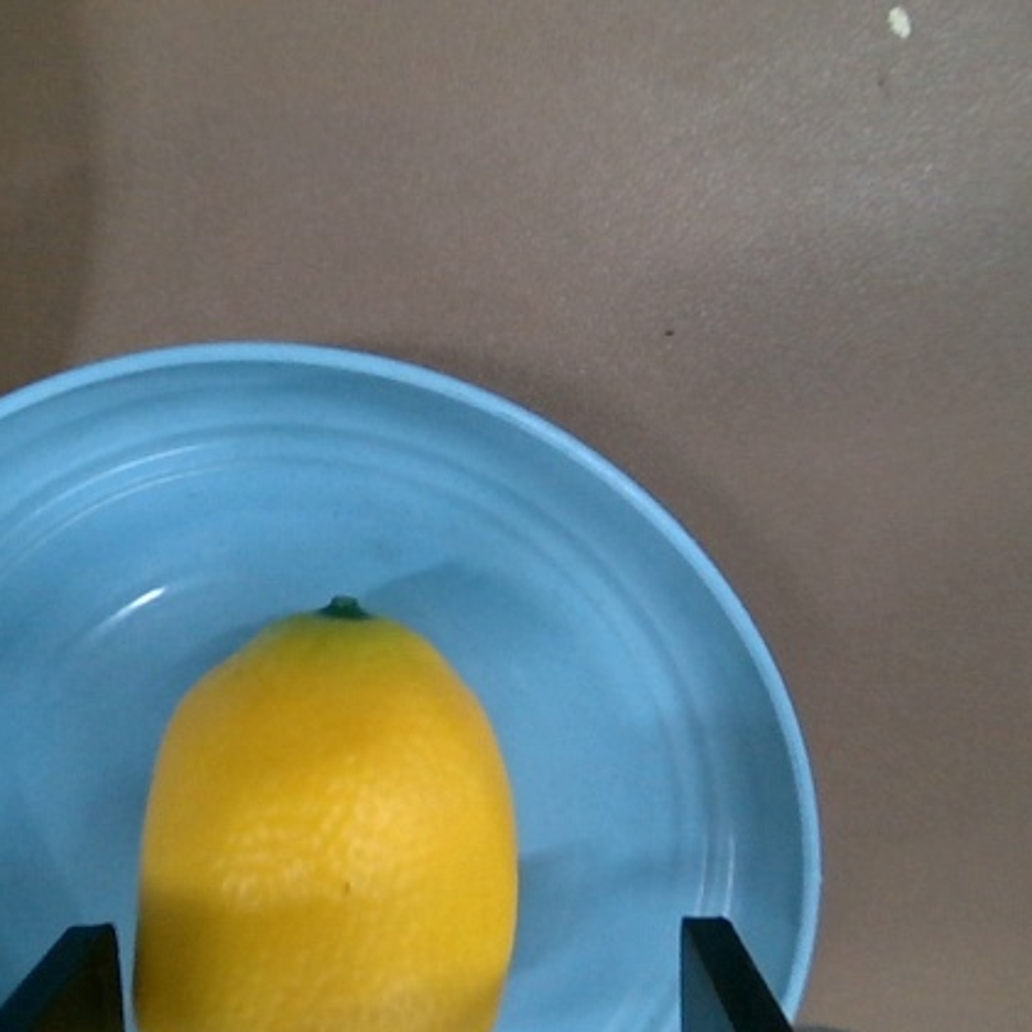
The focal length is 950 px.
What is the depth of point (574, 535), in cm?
16.6
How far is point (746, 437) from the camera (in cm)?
17.2
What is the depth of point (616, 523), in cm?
16.2
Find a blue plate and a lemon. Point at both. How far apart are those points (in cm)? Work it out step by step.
Blue plate: at (655, 638), depth ≈ 16.9 cm
Lemon: at (327, 881), depth ≈ 13.4 cm
Gap across the image ≈ 6.3 cm
Depth gap = 16.9 - 13.4 = 3.5 cm
Distance = sqrt(gap across the image^2 + depth gap^2) = sqrt(6.3^2 + 3.5^2) = 7.2 cm
